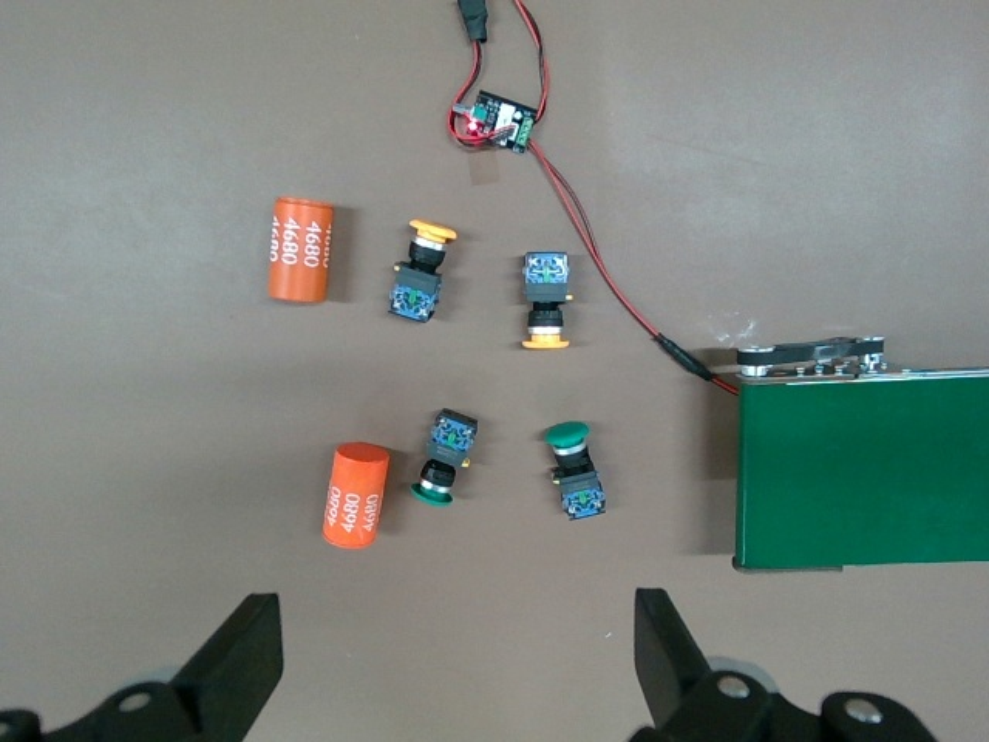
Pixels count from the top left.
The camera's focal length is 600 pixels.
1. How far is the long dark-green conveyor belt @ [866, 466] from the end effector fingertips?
roughly 40.4 cm
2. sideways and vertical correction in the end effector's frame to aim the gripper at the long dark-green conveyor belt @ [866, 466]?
28.7 cm right, then 2.9 cm down
